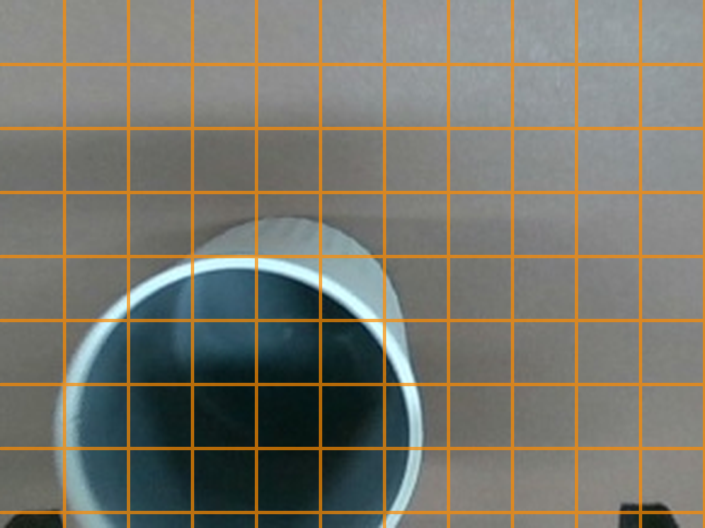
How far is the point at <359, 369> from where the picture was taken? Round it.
32 centimeters
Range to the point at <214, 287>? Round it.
31 centimeters
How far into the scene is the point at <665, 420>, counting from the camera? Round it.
31 centimeters
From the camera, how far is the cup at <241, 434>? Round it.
32 centimeters
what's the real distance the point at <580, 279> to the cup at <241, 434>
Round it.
12 centimeters
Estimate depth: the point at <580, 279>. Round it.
31 centimeters
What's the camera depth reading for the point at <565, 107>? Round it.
30 centimeters
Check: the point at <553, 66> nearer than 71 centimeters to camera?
yes
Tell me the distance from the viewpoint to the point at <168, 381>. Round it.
31 centimeters
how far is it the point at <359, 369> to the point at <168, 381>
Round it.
6 centimeters
